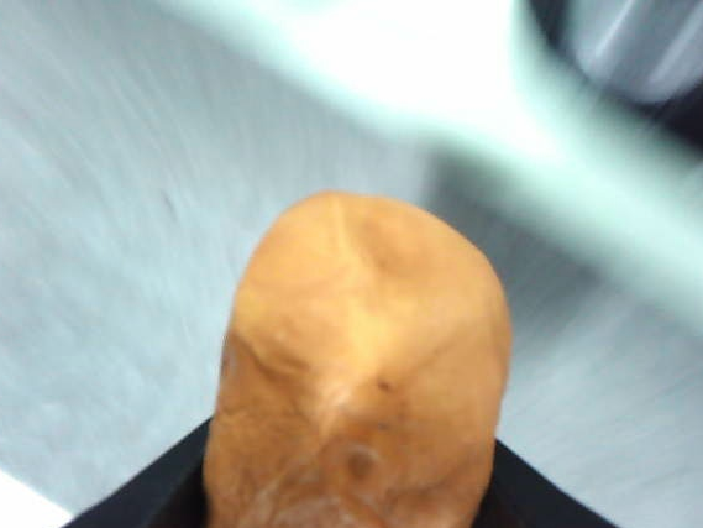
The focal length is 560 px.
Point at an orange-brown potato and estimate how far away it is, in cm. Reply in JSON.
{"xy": [350, 450], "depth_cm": 8.1}
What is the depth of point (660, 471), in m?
0.199
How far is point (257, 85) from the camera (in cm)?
19.4
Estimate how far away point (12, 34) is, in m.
0.207
